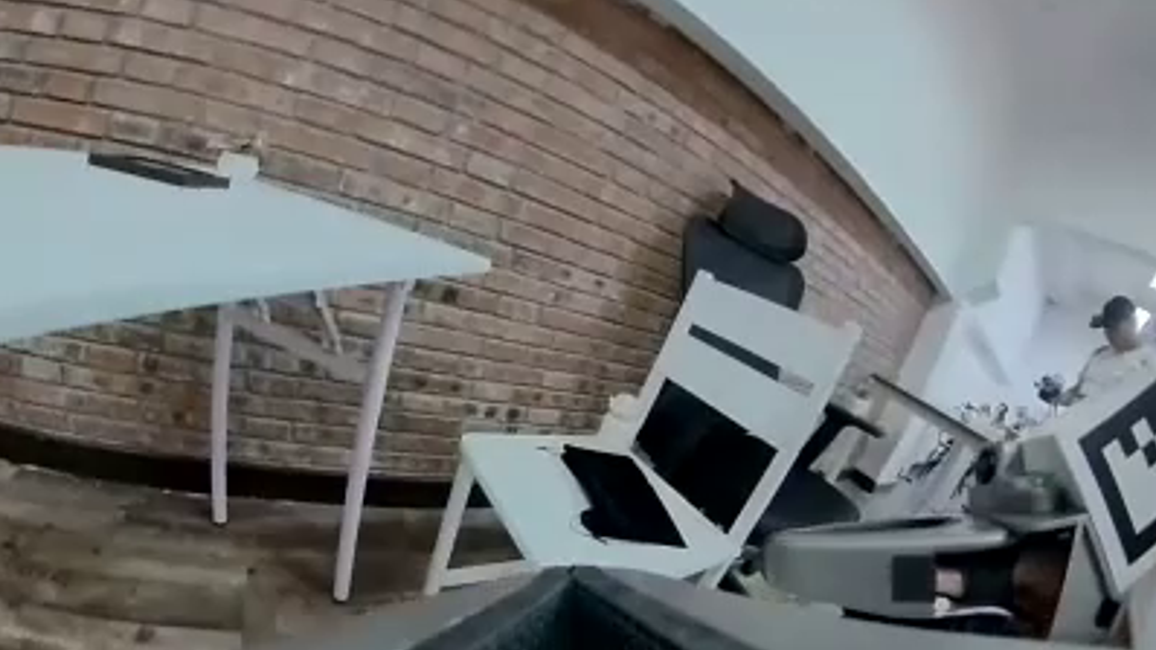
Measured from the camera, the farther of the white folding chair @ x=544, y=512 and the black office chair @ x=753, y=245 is the black office chair.
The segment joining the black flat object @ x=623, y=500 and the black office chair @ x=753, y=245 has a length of eighty-seven centimetres.
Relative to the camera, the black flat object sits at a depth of sixty-seven centimetres.
